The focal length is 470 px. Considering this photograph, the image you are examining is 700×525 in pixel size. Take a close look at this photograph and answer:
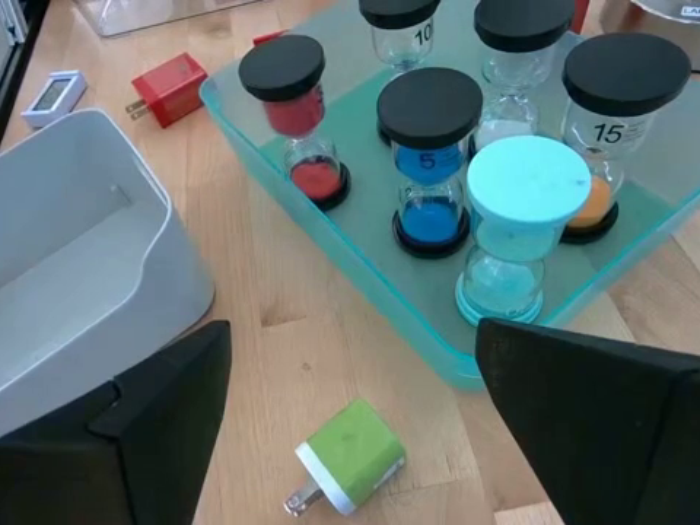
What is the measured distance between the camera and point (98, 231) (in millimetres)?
335

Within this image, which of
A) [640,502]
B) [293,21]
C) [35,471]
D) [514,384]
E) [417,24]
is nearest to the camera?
[35,471]

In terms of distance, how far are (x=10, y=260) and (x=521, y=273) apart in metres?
0.328

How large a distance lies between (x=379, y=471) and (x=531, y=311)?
4.35 inches

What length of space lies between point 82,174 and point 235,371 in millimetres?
176

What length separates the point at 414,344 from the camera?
0.805 feet

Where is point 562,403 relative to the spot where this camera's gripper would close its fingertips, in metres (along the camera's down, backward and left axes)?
(0.005, 0.031, -0.031)

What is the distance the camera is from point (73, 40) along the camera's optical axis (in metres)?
0.504

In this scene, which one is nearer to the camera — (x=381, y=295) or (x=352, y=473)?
(x=352, y=473)

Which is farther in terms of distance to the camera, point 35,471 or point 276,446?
point 276,446

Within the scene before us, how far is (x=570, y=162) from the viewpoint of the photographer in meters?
0.184

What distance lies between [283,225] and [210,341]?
0.229 metres

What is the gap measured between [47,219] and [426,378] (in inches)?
10.75

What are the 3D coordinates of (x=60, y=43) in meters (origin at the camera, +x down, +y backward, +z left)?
(-0.247, -0.505, 0.325)

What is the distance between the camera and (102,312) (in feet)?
0.973

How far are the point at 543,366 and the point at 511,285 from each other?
0.489 feet

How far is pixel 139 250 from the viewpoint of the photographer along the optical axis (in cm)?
32.1

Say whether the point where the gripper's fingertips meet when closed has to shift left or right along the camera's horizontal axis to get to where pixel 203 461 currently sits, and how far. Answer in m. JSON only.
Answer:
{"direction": "left", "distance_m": 0.030}

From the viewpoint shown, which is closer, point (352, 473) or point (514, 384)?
point (514, 384)

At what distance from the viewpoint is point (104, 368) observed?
0.248 metres

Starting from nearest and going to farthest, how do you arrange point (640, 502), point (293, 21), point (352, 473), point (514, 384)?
point (640, 502) → point (514, 384) → point (352, 473) → point (293, 21)

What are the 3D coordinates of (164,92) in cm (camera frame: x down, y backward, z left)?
(-13.9, -37.6, 15.3)

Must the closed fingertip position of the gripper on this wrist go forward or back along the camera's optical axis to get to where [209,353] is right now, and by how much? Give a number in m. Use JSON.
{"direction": "back", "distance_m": 0.020}

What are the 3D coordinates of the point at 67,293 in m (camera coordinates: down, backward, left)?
(0.021, -0.309, 0.193)

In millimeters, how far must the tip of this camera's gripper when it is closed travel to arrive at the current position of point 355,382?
148

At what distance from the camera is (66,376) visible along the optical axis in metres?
0.233

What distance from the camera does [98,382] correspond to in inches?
9.96
